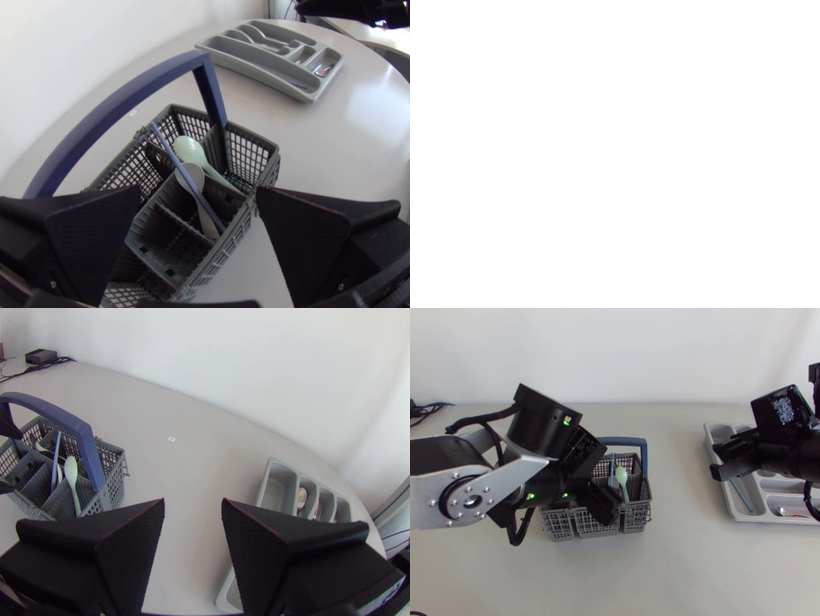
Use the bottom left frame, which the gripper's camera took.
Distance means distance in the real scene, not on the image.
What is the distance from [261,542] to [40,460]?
0.334m

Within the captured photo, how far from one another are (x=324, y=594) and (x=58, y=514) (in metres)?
0.298

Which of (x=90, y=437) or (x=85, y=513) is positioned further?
(x=85, y=513)

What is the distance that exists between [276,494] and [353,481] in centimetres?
54.8

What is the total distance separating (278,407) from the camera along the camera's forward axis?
63.4 centimetres

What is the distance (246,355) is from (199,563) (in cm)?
60.0

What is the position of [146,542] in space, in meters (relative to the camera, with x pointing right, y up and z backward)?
(-0.029, -0.042, -0.090)

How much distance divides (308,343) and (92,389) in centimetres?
75.9

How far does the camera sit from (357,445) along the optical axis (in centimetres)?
59.3

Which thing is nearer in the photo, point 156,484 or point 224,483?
point 156,484

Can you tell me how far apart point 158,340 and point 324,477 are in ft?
2.518

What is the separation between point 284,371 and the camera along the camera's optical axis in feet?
1.803

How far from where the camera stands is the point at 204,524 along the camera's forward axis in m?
0.358

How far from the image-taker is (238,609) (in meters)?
0.227

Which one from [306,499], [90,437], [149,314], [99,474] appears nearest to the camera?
[90,437]

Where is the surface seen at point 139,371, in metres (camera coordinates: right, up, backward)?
(-0.268, 0.372, -0.709)

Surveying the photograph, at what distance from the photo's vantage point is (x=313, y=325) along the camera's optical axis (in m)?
0.419

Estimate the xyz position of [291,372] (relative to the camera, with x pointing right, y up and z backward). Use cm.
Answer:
(28.9, 28.8, -54.4)

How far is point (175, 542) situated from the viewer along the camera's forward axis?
316 mm

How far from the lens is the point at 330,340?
16.76 inches

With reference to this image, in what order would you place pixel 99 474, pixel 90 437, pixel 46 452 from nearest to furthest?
pixel 90 437 → pixel 99 474 → pixel 46 452

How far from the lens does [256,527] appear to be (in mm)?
79

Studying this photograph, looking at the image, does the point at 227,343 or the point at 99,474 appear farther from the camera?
the point at 227,343
